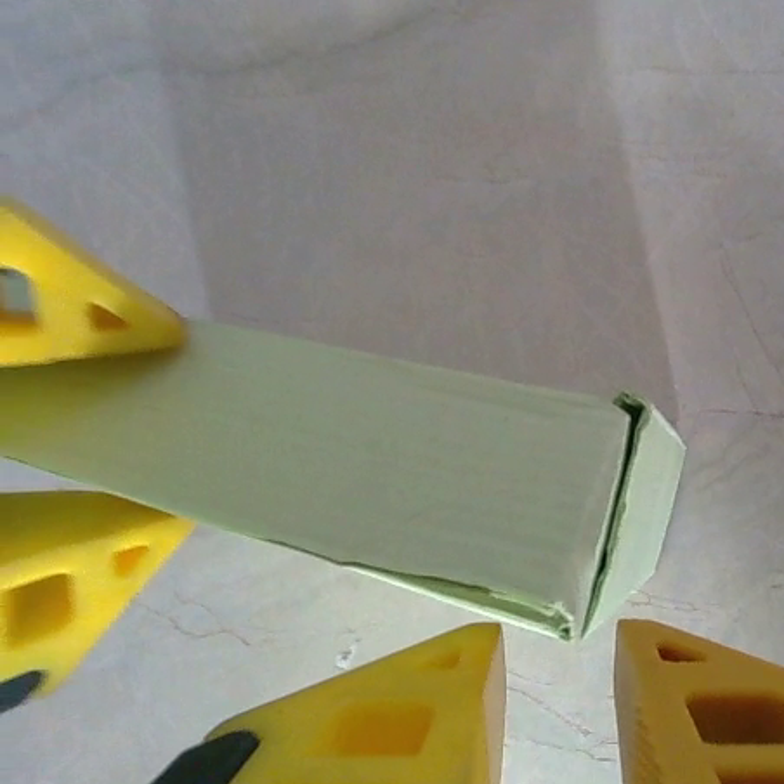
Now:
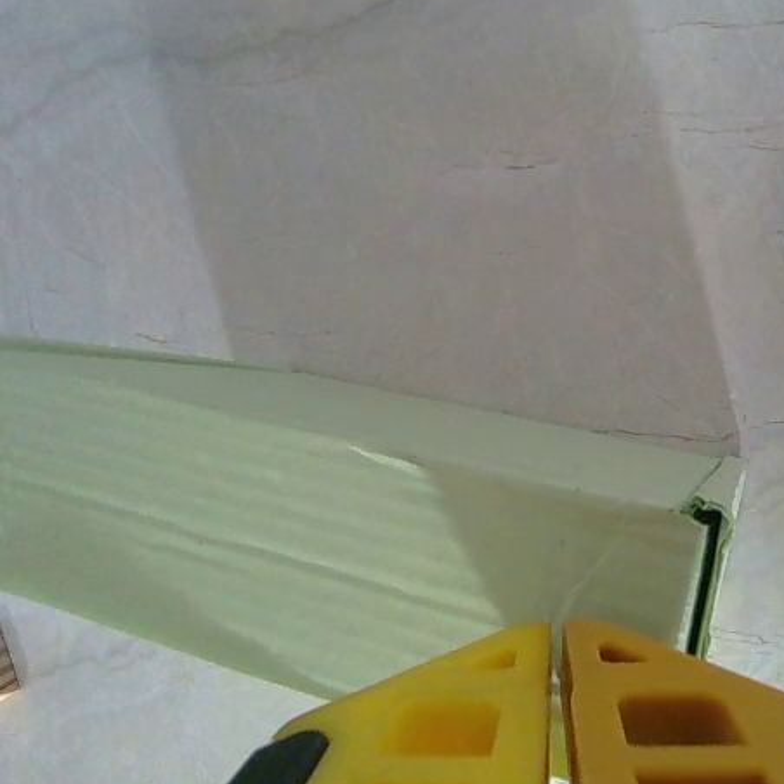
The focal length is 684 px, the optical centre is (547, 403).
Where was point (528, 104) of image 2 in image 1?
[505, 127]
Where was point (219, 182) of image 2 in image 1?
[216, 181]
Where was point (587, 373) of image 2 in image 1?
[545, 363]
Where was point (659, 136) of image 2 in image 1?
[620, 160]
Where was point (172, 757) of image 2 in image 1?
[119, 726]
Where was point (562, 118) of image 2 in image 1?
[535, 141]
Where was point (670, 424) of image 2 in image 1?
hidden
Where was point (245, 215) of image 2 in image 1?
[239, 212]
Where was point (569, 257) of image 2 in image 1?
[535, 260]
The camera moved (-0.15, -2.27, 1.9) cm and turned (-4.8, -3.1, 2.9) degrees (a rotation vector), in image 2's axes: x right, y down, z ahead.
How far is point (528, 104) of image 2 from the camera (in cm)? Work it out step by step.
Match in image 1: (505, 127)
Lens distortion: small
Without the rotation = (505, 127) rotated by (4.8, 3.1, -2.9) degrees = (525, 60)
Shift in y = 60 - 104 = -44 px
Pixels from centre = 60 - 403 = -343 px
Depth = (focal length · move down - pixels from centre · move ahead) / shift = (684 · (-2.27) - (-343) · 1.9) / (-44) = (-1552.68 - (-651.7)) / (-44) = -900.98 / (-44) = 20.5 cm
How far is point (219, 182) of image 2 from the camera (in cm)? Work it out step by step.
Match in image 1: (216, 181)
Lens distortion: small
Without the rotation = (216, 181) rotated by (4.8, 3.1, -2.9) degrees = (239, 139)
Shift in y = 139 - 182 = -43 px
Pixels from centre = 139 - 403 = -264 px
Depth = (focal length · move down - pixels from centre · move ahead) / shift = (684 · (-2.27) - (-264) · 1.9) / (-43) = (-1552.68 - (-501.6)) / (-43) = -1051.08 / (-43) = 24.4 cm
